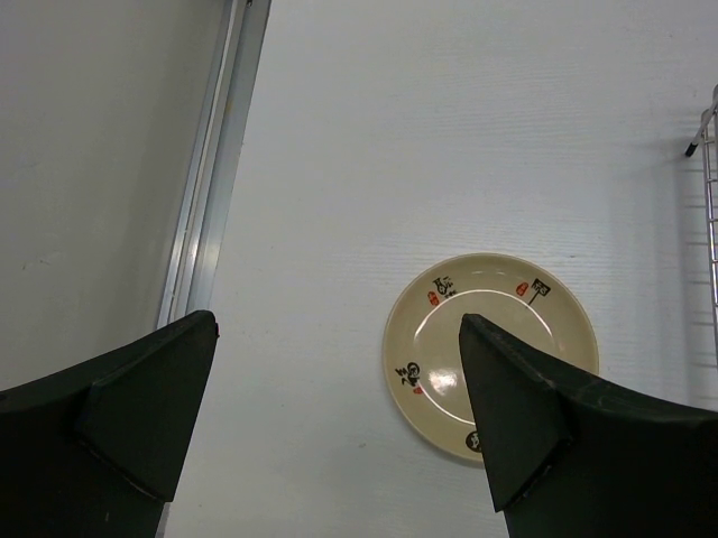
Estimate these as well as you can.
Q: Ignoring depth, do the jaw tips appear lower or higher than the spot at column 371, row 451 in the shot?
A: Higher
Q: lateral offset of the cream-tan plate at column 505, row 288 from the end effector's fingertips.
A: Right: 12.4 centimeters
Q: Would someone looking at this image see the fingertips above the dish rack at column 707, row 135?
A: No
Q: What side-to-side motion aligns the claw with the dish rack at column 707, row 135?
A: Right: 28.1 centimeters
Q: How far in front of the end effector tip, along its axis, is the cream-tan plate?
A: 12.5 centimeters
